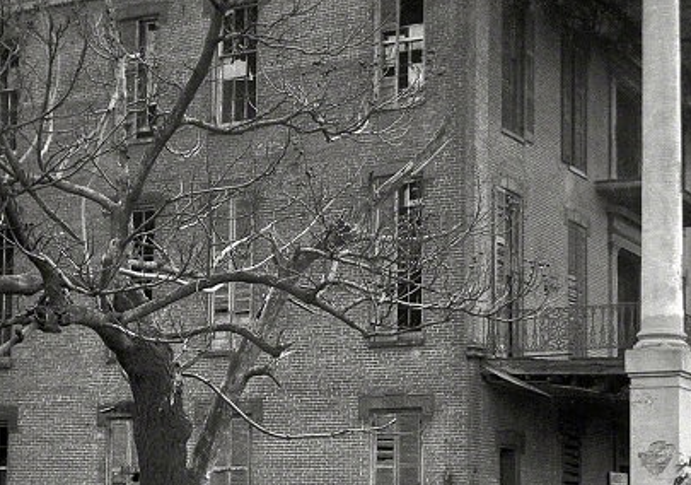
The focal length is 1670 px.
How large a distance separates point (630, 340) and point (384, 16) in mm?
9366

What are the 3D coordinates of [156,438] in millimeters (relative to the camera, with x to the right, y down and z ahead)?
(-1486, 1530, 13187)

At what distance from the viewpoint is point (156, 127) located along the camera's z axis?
14.7 meters

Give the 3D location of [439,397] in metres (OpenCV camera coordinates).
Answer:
(1.61, 2.64, 28.70)

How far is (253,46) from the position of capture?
1187 inches

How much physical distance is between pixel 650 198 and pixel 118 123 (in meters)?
14.1

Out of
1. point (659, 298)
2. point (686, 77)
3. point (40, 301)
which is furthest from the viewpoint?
point (686, 77)

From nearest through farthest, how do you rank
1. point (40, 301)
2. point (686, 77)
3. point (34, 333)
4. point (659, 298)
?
point (40, 301) → point (659, 298) → point (34, 333) → point (686, 77)

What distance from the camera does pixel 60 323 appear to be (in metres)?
12.1

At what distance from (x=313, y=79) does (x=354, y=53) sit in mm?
1131

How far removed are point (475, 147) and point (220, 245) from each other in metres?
5.04

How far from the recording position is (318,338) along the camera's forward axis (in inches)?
1185

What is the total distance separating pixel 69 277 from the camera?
1307cm

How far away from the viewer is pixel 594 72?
3494 cm

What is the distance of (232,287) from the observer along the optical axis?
3062 cm

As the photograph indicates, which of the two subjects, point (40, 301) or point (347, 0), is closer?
point (40, 301)

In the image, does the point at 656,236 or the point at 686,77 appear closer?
the point at 656,236

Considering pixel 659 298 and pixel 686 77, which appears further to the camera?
pixel 686 77

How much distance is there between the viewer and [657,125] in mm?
27960

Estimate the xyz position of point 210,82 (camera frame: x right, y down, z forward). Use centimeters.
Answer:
(-256, -303, 3167)

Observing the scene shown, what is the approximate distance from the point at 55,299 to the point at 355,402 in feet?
58.4

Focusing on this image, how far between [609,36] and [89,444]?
45.1ft

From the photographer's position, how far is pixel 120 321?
12332mm
